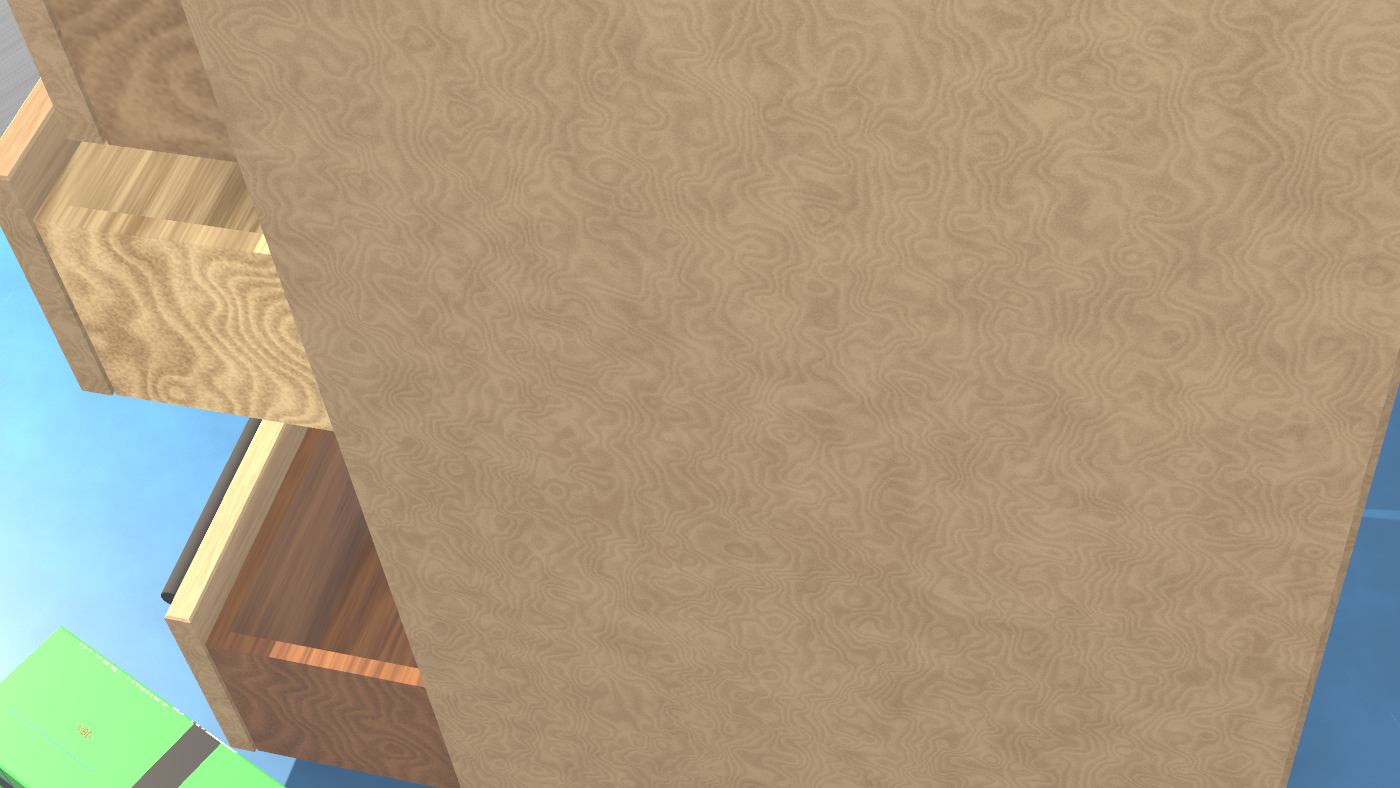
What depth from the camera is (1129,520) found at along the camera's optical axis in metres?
0.59

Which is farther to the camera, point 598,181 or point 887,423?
point 887,423

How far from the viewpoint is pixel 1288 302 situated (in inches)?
20.05

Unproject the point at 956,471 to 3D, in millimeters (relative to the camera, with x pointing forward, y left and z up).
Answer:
(597, -73, -22)

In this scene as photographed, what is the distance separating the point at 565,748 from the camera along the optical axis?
79.8cm

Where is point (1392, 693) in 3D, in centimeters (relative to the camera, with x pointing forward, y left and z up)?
(93.6, -31.0, -13.4)

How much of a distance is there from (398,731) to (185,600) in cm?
10.6

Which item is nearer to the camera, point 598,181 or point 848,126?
point 848,126

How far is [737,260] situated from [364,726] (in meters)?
0.42

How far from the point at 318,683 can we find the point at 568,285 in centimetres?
35.7

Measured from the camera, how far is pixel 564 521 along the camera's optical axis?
0.67m

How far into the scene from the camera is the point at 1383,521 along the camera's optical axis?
0.99m

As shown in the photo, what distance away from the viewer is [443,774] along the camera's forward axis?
91.4cm

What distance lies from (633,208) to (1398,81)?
0.19 metres

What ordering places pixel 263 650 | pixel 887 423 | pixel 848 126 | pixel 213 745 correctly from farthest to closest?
pixel 263 650 > pixel 213 745 > pixel 887 423 > pixel 848 126

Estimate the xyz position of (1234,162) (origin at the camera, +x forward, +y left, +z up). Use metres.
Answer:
(0.479, -0.123, 0.053)

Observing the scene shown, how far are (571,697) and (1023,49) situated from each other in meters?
0.37

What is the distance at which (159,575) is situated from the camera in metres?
1.03

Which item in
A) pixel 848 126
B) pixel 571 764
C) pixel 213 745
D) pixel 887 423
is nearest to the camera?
pixel 848 126

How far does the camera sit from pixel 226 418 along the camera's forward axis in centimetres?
109.4

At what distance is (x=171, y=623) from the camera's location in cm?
86.4

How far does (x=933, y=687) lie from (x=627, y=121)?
0.843 feet
